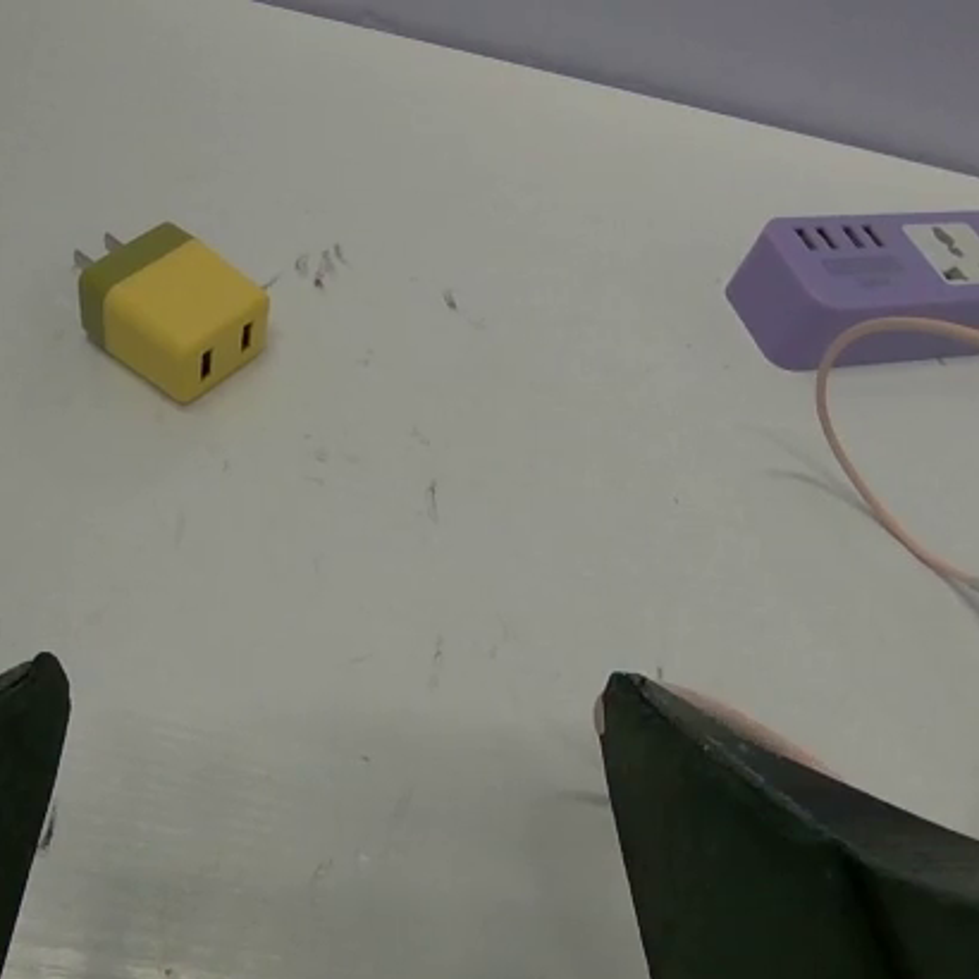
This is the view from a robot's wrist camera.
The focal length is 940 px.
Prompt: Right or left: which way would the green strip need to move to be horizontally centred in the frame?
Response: Right

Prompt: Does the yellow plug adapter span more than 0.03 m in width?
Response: Yes

